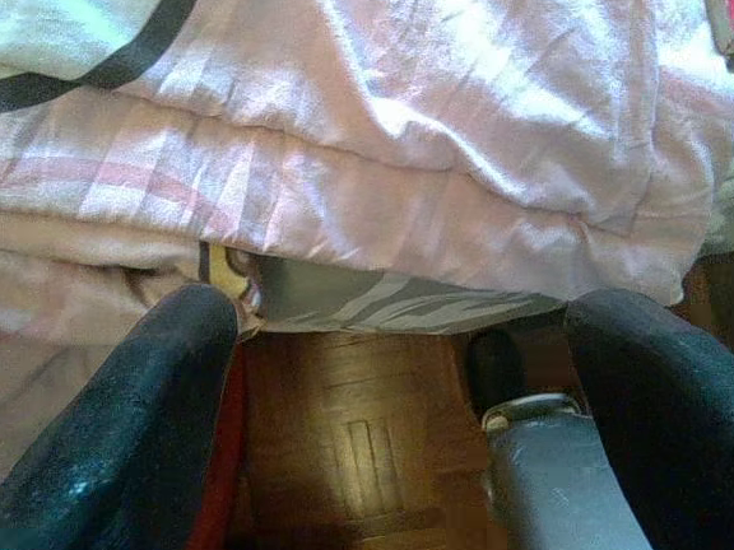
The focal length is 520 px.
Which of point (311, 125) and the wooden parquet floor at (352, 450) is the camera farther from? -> The wooden parquet floor at (352, 450).
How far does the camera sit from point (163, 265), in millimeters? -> 222 mm.
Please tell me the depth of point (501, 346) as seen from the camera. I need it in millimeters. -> 649 mm.
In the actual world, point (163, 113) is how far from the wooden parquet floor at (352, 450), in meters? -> 0.561 m.
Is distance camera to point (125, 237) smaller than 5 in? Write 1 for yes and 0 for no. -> 0
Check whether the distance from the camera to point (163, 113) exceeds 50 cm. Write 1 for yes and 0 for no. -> 0
